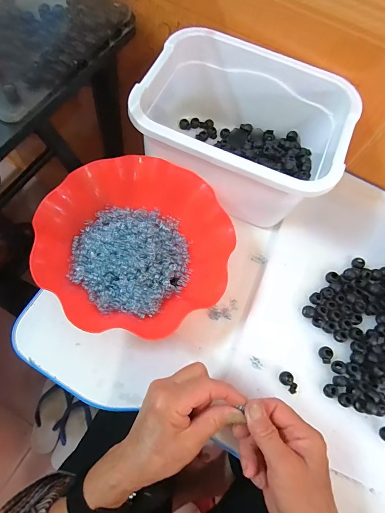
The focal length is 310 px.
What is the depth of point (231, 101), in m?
0.359
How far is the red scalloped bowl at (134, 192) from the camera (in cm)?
39.0
